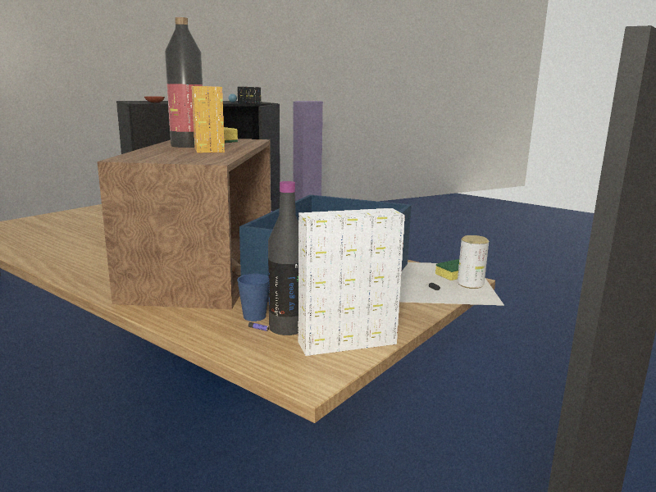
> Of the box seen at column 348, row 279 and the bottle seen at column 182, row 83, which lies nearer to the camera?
the box
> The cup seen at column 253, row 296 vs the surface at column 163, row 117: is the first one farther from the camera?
no
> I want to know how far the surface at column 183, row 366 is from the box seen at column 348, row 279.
1.54 metres
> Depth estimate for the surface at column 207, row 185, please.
1.12 metres
